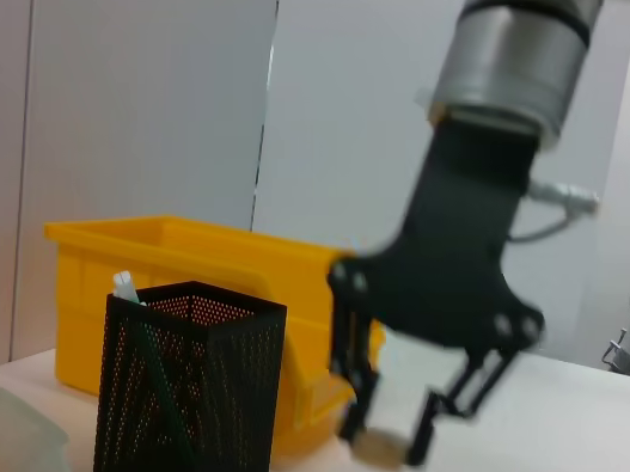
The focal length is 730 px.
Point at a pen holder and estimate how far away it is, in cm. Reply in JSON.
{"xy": [190, 359], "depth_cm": 35.6}
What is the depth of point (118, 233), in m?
0.57
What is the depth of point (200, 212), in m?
0.80
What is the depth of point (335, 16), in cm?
85.2
